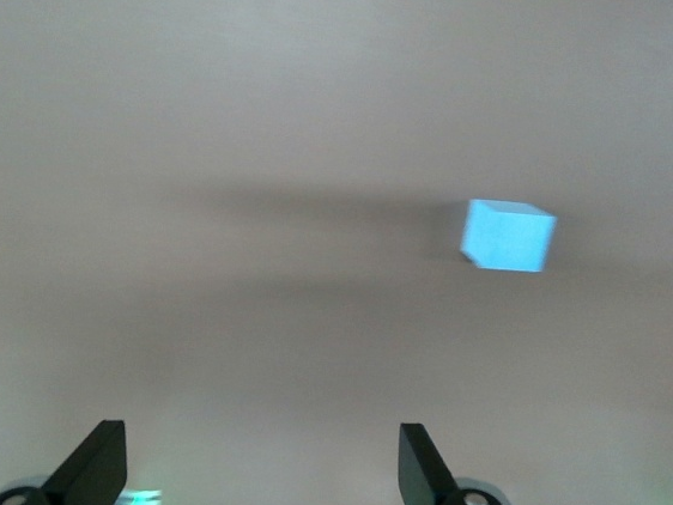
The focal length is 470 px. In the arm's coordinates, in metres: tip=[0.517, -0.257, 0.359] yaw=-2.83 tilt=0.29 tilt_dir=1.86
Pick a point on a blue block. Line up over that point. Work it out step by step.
Blue block: pixel (507, 236)
Spot straight below the gripper: (285, 190)
Gap right in the image ≈ 0.219 m
Gap up in the image ≈ -0.034 m
Image right, in the arm's axes = (cos(yaw), sin(yaw)) = (cos(-2.83), sin(-2.83)) = (-0.952, -0.307)
Image up, in the arm's axes = (-sin(yaw), cos(yaw)) = (0.307, -0.952)
Move = gap right × image right + gap up × image up = 0.219 × (-0.952, -0.307) + (-0.034) × (0.307, -0.952) = (-0.219, -0.035) m
New position = tip + move = (0.517, -0.257) + (-0.219, -0.035) = (0.298, -0.292) m
Distance to move = √((-0.219)² + (-0.035)²) = 0.222 m
Lined up before the move (within 0.02 m)? 0.222 ≥ 0.02, so no
